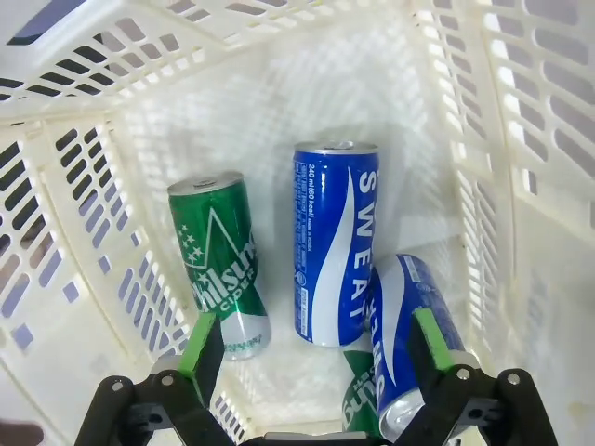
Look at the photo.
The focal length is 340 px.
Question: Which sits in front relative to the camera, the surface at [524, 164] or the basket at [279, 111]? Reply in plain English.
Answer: Of the surface at [524, 164] and the basket at [279, 111], the camera is closer to the surface at [524, 164].

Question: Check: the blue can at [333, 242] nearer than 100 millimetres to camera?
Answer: nope

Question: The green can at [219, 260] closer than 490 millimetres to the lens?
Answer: yep

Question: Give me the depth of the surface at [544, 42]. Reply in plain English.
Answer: The surface at [544, 42] is at a depth of 71 millimetres.

